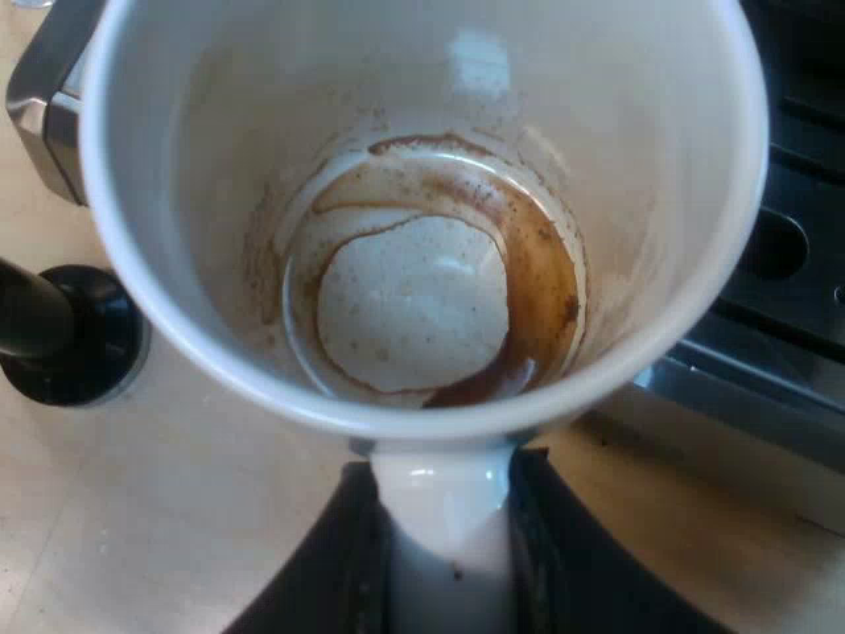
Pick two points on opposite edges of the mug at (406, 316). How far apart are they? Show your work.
Real size ≈ 6.0 cm
Edge pixels: (148, 316), (699, 316)
Apparent size = 699 − 148 = 551 px
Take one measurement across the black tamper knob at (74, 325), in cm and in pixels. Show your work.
Real size ≈ 4.9 cm
Edge pixels: (74, 266), (74, 404)
Apparent size = 404 − 266 = 138 px
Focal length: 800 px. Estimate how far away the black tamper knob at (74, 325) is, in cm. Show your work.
Distance = focal length × real size / apparent size = 800 × 4.9 / 138 = 28.4 cm
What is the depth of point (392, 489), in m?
0.097
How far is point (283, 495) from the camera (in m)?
0.272
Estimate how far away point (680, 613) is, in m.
0.072
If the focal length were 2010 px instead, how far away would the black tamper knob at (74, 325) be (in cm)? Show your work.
Distance = focal length × real size / apparent size = 2010 × 4.9 / 138 = 71.4 cm
